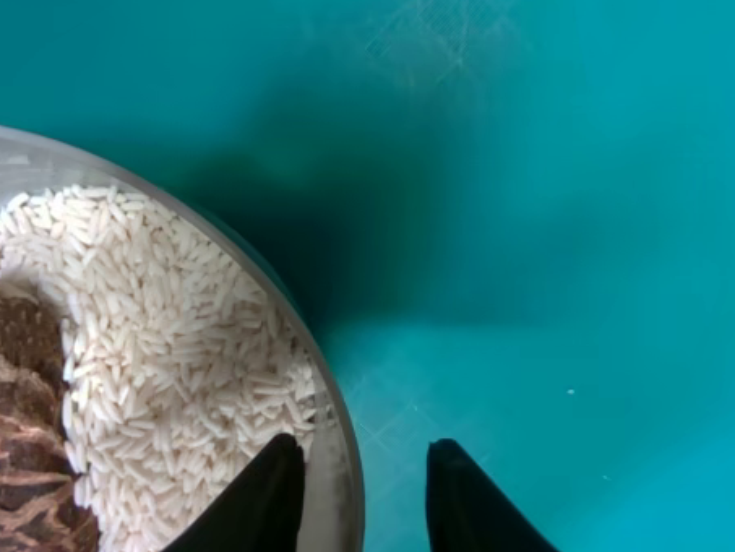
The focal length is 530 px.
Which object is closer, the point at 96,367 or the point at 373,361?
the point at 96,367

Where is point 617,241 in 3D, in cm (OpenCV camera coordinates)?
(5.9, -0.8, 12.4)

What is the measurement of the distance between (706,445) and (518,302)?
65 millimetres

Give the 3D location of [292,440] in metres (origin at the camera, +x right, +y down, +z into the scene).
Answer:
(-0.013, 0.028, 0.091)

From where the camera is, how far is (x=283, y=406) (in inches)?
4.40

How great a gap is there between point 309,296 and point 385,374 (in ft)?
0.09

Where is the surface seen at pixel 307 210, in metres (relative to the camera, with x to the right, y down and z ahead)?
(-0.014, -0.015, 0.121)

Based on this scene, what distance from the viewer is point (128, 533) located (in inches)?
4.40

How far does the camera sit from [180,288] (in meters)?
0.11

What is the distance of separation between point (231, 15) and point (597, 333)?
0.11 meters

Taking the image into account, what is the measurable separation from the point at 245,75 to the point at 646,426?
130 millimetres

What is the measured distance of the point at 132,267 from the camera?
107mm

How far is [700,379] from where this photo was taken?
132mm

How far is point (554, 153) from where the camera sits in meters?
0.12

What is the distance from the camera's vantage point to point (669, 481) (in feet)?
0.46

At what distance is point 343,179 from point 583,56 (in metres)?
0.06

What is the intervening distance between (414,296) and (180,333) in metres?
0.05

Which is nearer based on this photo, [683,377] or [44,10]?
[44,10]

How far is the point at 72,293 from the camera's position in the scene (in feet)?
0.35

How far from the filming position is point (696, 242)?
0.406 feet
